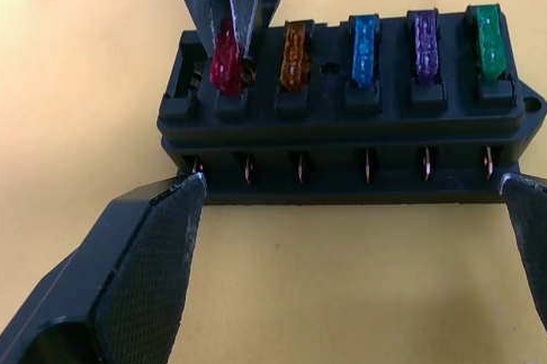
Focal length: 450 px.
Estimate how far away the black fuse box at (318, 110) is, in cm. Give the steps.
Physical size ≈ 10.3 cm
Opposite edges: (158, 115), (544, 103)
Size in pixels = √((544 − 158)² + (115 − 103)²) = 386 px
Distance from the camera = focal length × physical size ÷ size in pixels = 450 × 10.3 ÷ 386 = 12.0 cm
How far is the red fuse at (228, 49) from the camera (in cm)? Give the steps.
Physical size ≈ 1.9 cm
Opposite edges: (225, 93), (230, 21)
Size in pixels = √((230 − 225)² + (93 − 21)²) = 72 px
Distance from the camera = focal length × physical size ÷ size in pixels = 450 × 1.9 ÷ 72 = 11.9 cm
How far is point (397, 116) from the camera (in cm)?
10.8
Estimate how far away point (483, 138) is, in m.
0.109
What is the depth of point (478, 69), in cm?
10.9
